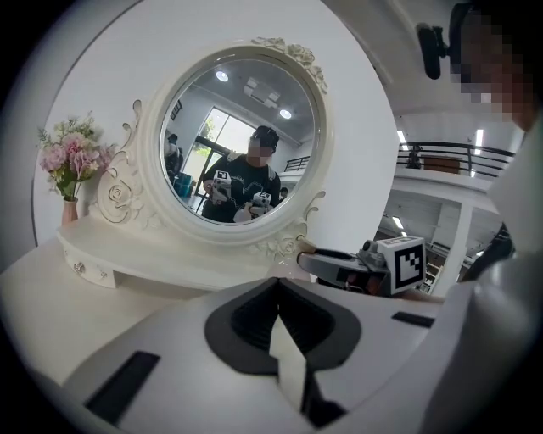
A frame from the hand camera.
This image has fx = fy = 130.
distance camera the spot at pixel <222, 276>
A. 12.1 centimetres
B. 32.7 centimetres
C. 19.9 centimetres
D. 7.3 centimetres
B
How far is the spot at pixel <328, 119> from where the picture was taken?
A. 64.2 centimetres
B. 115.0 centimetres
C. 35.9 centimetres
C
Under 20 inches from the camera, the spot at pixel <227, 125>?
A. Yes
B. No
A
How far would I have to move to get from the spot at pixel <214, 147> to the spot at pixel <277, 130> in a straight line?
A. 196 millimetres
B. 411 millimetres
A
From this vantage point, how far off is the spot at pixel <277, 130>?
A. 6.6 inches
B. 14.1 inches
B
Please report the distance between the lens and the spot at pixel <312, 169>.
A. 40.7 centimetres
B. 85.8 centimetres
A
